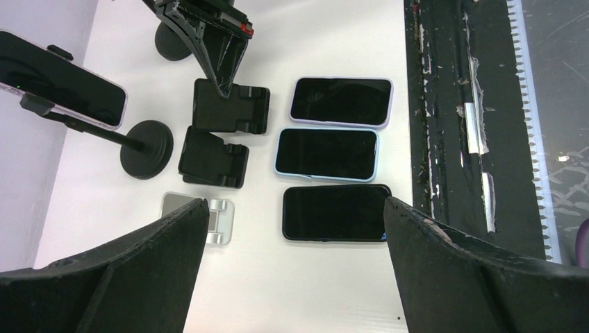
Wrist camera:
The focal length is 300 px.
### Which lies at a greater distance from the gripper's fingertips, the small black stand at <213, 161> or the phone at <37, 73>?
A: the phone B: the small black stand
A

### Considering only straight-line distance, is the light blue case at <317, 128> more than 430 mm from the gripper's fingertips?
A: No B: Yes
A

